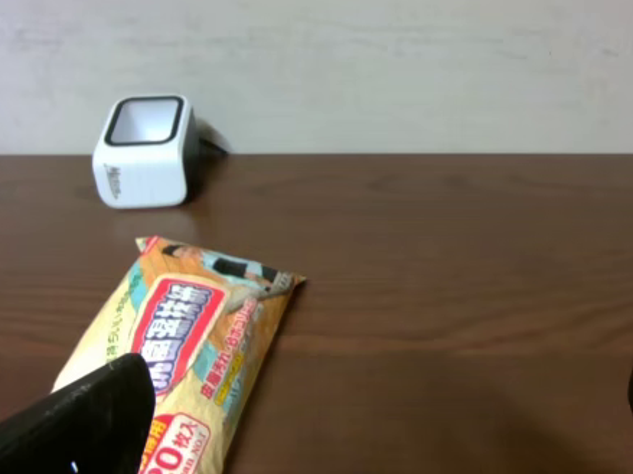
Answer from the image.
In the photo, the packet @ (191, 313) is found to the left of the gripper.
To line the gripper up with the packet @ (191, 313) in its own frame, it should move 11.3 centimeters to the left and 8.9 centimeters down.
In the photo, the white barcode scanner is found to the left of the gripper.
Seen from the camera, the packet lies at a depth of 27.2 centimeters.
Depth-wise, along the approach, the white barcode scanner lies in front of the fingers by 37.3 centimeters.
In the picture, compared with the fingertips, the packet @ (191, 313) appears higher.
